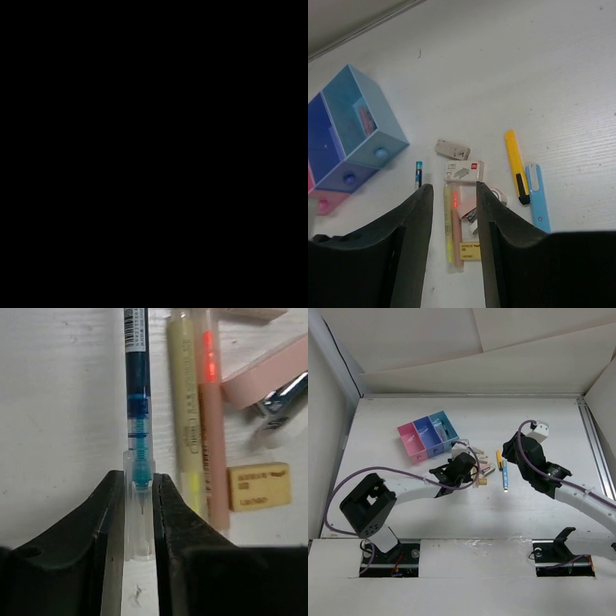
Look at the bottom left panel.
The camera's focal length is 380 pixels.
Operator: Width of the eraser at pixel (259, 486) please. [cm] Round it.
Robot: Around 2 cm
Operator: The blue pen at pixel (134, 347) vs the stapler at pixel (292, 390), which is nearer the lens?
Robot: The blue pen
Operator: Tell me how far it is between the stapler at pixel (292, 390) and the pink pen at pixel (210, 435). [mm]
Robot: Around 46 mm
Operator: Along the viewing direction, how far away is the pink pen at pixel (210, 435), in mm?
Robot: Around 191 mm
